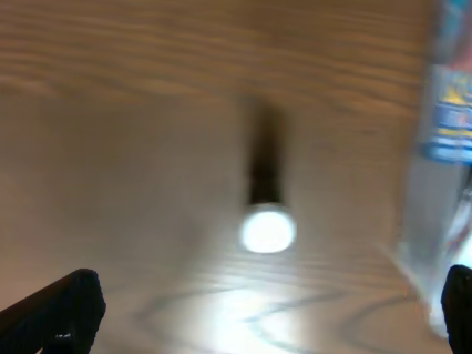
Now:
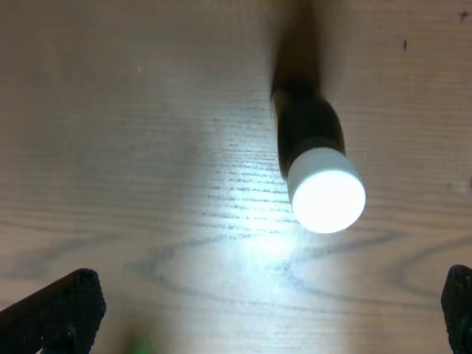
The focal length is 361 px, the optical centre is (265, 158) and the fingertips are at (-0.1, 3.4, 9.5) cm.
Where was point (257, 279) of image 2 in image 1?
[230, 328]
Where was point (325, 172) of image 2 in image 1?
[265, 213]
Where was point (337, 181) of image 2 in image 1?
[274, 219]
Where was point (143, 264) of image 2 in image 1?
[141, 313]
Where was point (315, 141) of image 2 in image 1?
[263, 200]
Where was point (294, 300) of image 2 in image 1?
[260, 350]
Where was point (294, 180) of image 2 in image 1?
[249, 220]
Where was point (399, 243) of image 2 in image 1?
[344, 300]
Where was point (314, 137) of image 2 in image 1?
[264, 198]
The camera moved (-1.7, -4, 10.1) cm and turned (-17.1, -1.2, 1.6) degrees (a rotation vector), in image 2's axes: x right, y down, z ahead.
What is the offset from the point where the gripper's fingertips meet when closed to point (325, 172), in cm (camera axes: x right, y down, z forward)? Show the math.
In image 1: (265, 213)
Lens distortion: small
Without the rotation = (265, 213) rotated by (17.1, 1.2, -1.6) degrees = (273, 104)
Parallax in y = 104 − 172 = -68 px
Pixels from centre = 104 − 158 = -54 px
Depth = (focal length × move down − pixels from centre × move ahead) / parallax = (361 × (-4) − (-54) × 10.1) / (-68) = (-1444 − (-545.4)) / (-68) = -898.6 / (-68) = 13.2 cm
Right of the camera = (x − centre x) × depth / focal length = (325 − 265) × 13.2 / 361 = 2.2 cm
Down from the camera = (y − centre y) × depth / focal length = (172 − 158) × 13.2 / 361 = 0.5 cm
Offset = (right, down, depth) − fingertips = (2.2, 0.5, 13.2) − (-0.1, 3.4, 9.5) = (2.3, -2.9, 3.7) cm
Is that point where the fingertips would close? no
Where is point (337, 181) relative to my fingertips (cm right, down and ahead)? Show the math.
In image 1: (274, 219)
Lens distortion: small
Without the rotation = (274, 219) rotated by (17.1, 1.2, -1.6) degrees = (282, 110)
Parallax in y = 110 − 181 = -71 px
Pixels from centre = 110 − 158 = -48 px
Depth = (focal length × move down − pixels from centre × move ahead) / parallax = (361 × (-4) − (-48) × 10.1) / (-71) = (-1444 − (-484.8)) / (-71) = -959.2 / (-71) = 13.5 cm
Right of the camera = (x − centre x) × depth / focal length = (337 − 265) × 13.5 / 361 = 2.7 cm
Down from the camera = (y − centre y) × depth / focal length = (181 − 158) × 13.5 / 361 = 0.9 cm
Offset = (right, down, depth) − fingertips = (2.7, 0.9, 13.5) − (-0.1, 3.4, 9.5) = (2.8, -2.5, 4.0) cm
Is that point where the fingertips would close? no
